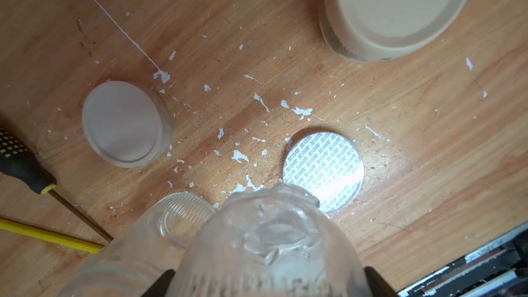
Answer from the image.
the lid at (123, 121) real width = 80 mm
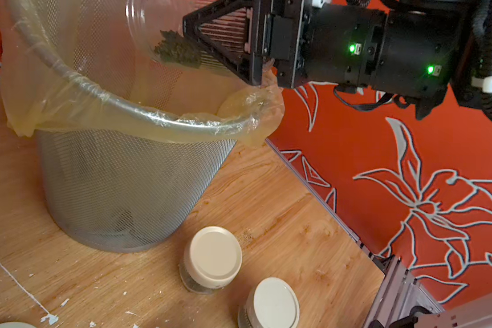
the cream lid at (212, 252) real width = 79 mm
